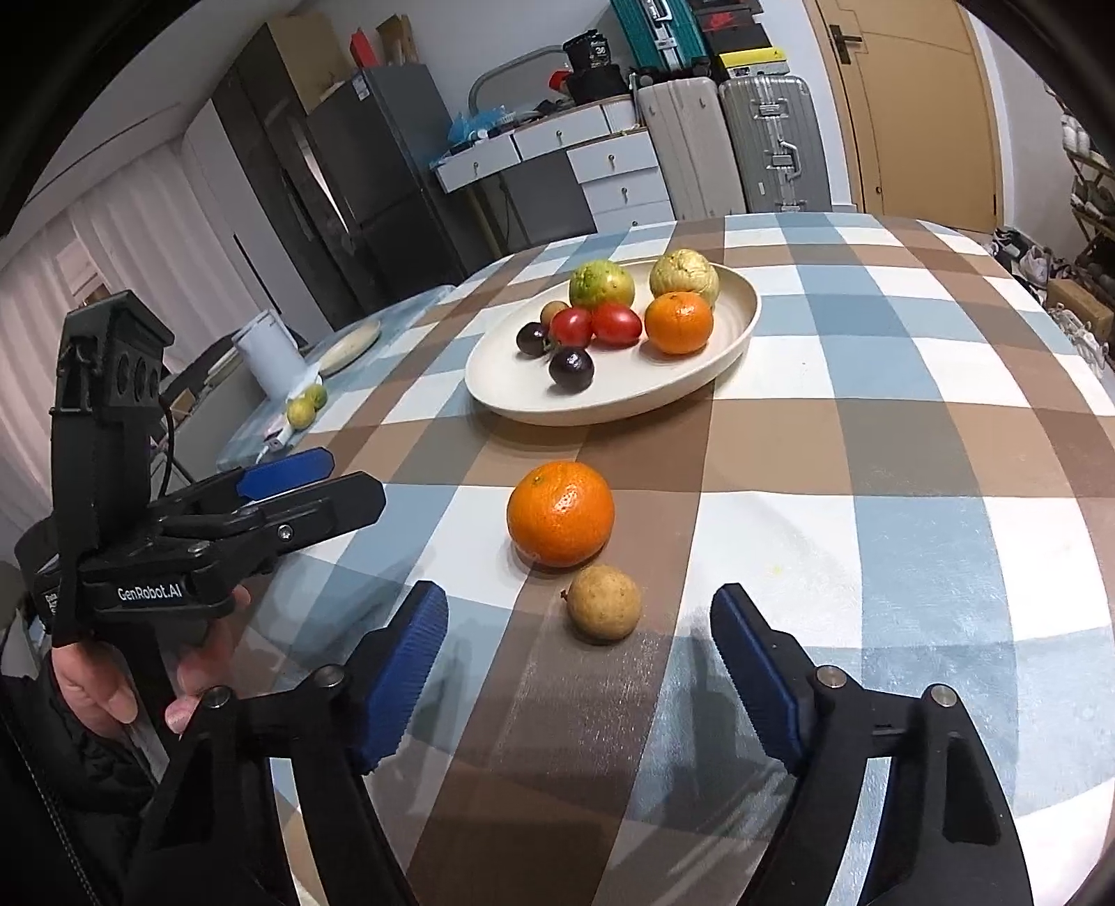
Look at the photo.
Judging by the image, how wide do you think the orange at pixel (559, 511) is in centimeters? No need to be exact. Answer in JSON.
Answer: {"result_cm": 4}
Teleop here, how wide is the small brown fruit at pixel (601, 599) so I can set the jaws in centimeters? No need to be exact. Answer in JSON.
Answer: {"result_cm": 3}
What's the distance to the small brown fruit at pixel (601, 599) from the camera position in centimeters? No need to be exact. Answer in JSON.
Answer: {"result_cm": 14}
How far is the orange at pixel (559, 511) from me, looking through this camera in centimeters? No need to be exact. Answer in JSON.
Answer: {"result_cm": 16}
